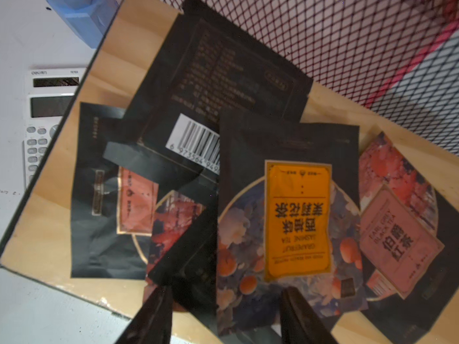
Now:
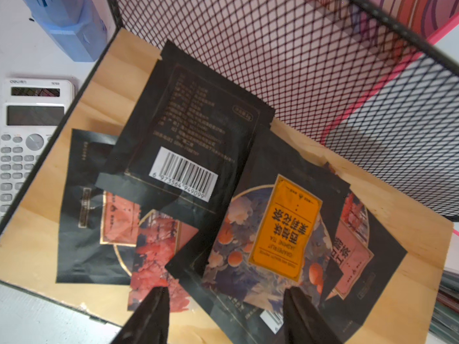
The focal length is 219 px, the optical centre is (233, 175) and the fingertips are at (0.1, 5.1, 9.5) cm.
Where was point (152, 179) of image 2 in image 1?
[169, 151]
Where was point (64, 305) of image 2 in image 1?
[84, 300]
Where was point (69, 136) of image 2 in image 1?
[78, 111]
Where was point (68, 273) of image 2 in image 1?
[84, 266]
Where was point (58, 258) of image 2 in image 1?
[72, 251]
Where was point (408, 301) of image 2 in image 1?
out of view
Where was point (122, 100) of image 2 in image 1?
[133, 69]
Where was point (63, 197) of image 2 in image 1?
[74, 181]
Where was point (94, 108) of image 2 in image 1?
[104, 81]
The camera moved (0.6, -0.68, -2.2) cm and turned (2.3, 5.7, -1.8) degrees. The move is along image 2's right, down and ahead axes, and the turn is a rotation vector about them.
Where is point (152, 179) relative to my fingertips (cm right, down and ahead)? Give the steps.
Same point in image 1: (169, 151)
Lens distortion: small, but non-square pixels can throw off triangulation
Depth by eye ≈ 12.4 cm
Right of the camera = (x - centre x) × depth / focal length = (152 - 233) × 12.4 / 219 = -4.6 cm
Down from the camera = (y - centre y) × depth / focal length = (179 - 175) × 12.4 / 219 = 0.2 cm
Offset = (right, down, depth) - fingertips = (-4.6, 0.2, 12.4) - (0.1, 5.1, 9.5) = (-4.7, -4.9, 2.9) cm
Between the fingers? no
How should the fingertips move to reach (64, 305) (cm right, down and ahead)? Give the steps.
Same point in image 1: (84, 300)
Lens distortion: small
Without the rotation = (84, 300) rotated by (-2.3, -5.7, 1.8) degrees = (41, 317)
Shift in x = 41 - 64 = -23 px
Pixels from centre = 41 - 233 = -192 px
Depth = (focal length × move right - pixels from centre × move ahead) / shift = (219 × 0.6 - (-192) × (-2.2)) / (-23) = (131.4 - 422.4) / (-23) = -291 / (-23) = 12.7 cm
Right of the camera ≈ -9.8 cm
Down from the camera ≈ 7.1 cm
Offset = (right, down, depth) - fingertips = (-9.8, 7.1, 12.7) - (0.1, 5.1, 9.5) = (-9.9, 2.0, 3.2) cm
Between the fingers? no
